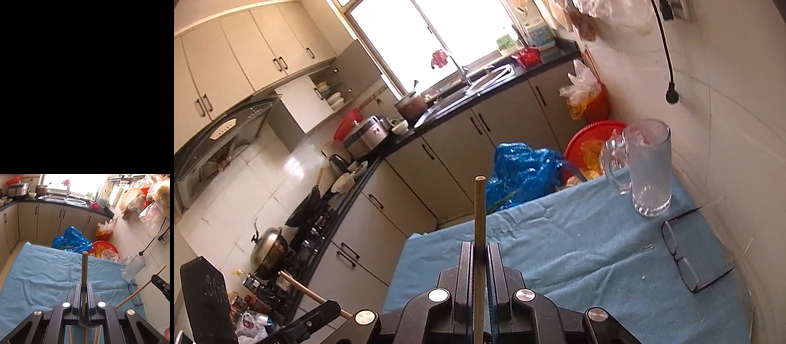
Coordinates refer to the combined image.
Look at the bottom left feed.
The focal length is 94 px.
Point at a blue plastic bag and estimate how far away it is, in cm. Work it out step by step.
Position in the image: (72, 241)
Edge pixels: (58, 236), (92, 244)
Size in the image = √((92 - 58)² + (244 - 236)²) = 35 px
Actual size ≈ 29.0 cm
Depth = focal length · actual size / size in the image = 94 · 29.0 / 35 = 77.9 cm
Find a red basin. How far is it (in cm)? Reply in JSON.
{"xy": [105, 245], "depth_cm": 94.3}
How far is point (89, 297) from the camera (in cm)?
9.1
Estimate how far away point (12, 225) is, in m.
0.970
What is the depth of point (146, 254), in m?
0.601
